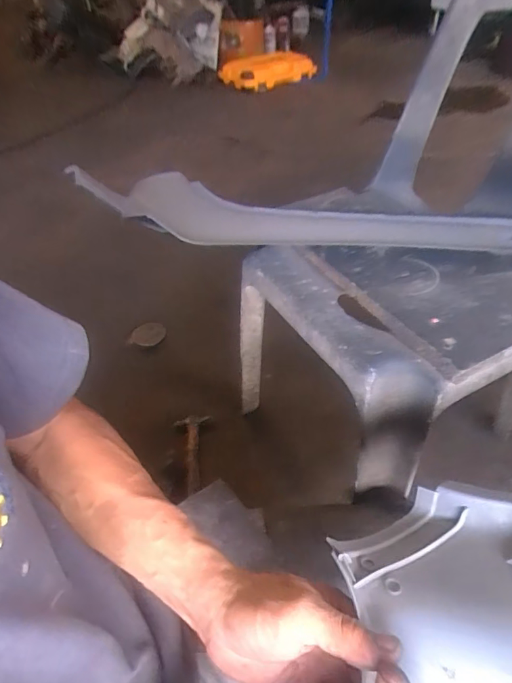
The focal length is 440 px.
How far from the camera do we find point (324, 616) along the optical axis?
251mm

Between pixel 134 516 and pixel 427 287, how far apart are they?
1.285 feet

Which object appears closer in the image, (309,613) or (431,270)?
(309,613)

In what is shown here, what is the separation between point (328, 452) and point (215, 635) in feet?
1.841

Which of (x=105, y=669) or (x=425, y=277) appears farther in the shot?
(x=425, y=277)

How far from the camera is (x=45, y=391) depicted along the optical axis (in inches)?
12.58

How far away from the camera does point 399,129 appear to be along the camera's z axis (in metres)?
0.662

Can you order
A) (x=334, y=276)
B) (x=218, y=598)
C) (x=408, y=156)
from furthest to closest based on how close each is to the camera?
(x=408, y=156) > (x=334, y=276) > (x=218, y=598)

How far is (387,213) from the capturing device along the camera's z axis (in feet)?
2.039

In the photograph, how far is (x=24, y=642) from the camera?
237 mm

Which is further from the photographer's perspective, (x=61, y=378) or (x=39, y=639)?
(x=61, y=378)

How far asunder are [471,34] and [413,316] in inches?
16.82

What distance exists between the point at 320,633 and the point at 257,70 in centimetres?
266.8

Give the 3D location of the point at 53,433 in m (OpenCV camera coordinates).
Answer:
(-0.160, 0.073, 0.345)

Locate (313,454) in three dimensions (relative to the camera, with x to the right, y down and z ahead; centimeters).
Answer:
(10.8, 21.2, 81.8)

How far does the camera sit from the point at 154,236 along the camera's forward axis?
6.437ft

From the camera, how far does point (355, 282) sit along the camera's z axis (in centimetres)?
52.8

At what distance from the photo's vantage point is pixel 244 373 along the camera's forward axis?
817mm

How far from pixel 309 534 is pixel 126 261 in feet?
5.846

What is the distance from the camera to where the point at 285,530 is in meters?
0.453

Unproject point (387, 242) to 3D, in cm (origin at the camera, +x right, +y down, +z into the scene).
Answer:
(17.0, -12.7, 56.4)

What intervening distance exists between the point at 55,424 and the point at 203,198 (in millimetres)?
419

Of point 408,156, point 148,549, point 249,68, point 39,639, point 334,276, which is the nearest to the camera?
point 39,639
